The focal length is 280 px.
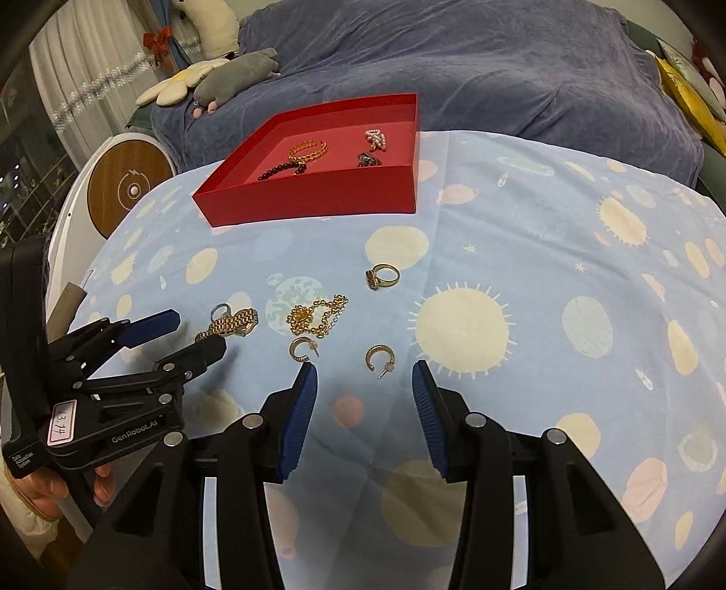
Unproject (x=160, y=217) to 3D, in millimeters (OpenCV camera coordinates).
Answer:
(-343, -130, 368)

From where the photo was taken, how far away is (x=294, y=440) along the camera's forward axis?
3.15 inches

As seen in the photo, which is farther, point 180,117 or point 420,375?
point 180,117

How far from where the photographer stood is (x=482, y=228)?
8.34 inches

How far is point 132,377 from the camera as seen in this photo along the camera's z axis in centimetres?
10.3

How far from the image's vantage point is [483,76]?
549mm

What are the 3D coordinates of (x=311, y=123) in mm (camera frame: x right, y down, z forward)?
(-86, -282, 394)

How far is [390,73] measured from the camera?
24.95 inches

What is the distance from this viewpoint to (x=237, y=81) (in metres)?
0.835

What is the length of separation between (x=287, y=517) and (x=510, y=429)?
0.134 metres

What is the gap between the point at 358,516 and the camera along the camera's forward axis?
0.113m

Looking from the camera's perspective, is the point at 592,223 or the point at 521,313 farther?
the point at 592,223

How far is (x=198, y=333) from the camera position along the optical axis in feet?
0.675

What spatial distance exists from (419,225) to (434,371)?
4.96 inches

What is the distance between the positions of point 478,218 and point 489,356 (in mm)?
124

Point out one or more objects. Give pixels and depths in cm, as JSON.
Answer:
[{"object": "earring", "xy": [379, 358], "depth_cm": 16.7}]

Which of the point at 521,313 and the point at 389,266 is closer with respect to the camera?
the point at 521,313

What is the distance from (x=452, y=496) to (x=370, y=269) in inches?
6.36
